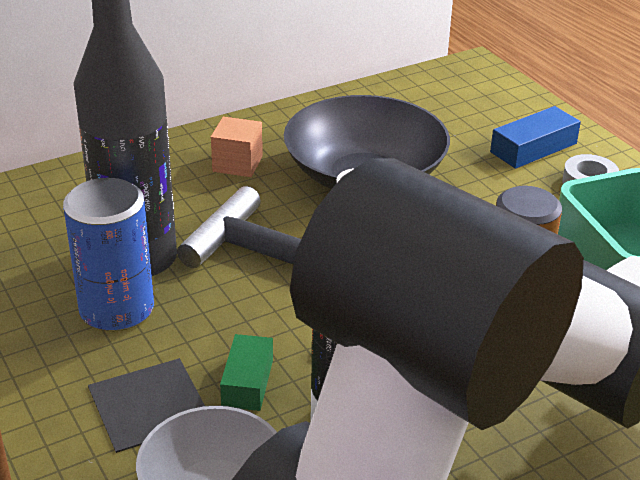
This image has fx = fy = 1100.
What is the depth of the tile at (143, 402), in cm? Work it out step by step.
Physical size ≈ 8.0 cm
Endpoints: (102, 420), (192, 382)
Size in the image = sqrt((192 - 102)^2 + (420 - 382)^2) = 98 px
Depth = focal length * physical size / size in the image = 1100 * 8.0 / 98 = 89.8 cm
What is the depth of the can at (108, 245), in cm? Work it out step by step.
Physical size ≈ 13.3 cm
Endpoints: (100, 178), (119, 330)
Size in the image = sqrt((119 - 100)^2 + (330 - 178)^2) = 153 px
Depth = focal length * physical size / size in the image = 1100 * 13.3 / 153 = 95.6 cm
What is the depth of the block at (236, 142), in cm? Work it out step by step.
Physical size ≈ 6.0 cm
Endpoints: (232, 174), (240, 119)
Size in the image = sqrt((240 - 232)^2 + (174 - 119)^2) = 56 px
Depth = focal length * physical size / size in the image = 1100 * 6.0 / 56 = 117.9 cm
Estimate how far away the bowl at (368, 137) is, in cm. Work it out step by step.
Physical size ≈ 16.6 cm
Endpoints: (288, 149), (444, 127)
Size in the image = sqrt((444 - 288)^2 + (149 - 127)^2) = 158 px
Depth = focal length * physical size / size in the image = 1100 * 16.6 / 158 = 115.6 cm
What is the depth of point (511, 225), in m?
0.478
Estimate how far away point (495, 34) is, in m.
2.795
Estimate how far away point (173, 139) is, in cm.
122.0
